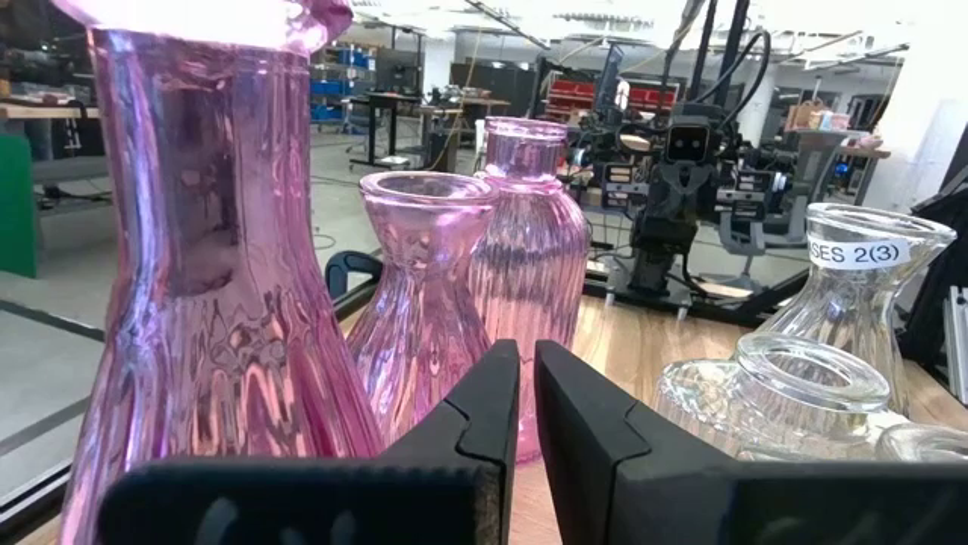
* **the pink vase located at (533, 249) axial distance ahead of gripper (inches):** 3
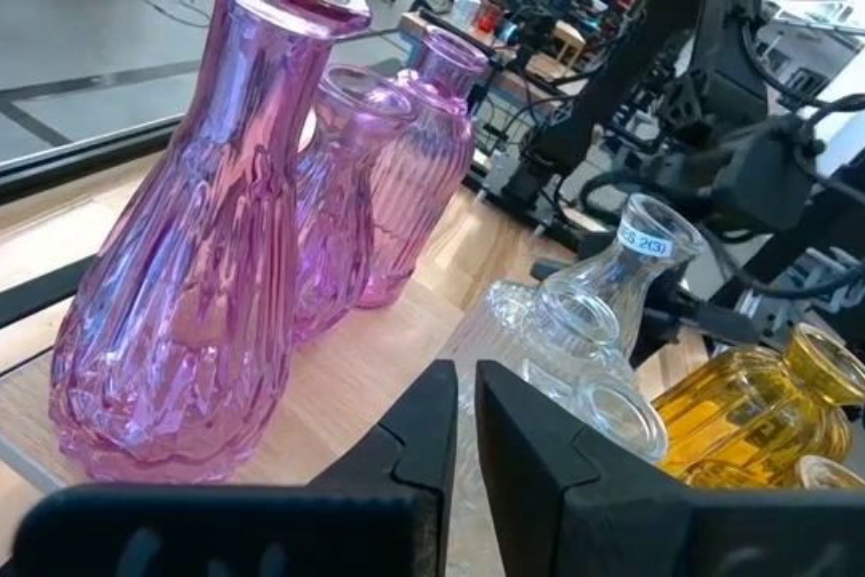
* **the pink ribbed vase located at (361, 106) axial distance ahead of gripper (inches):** 3
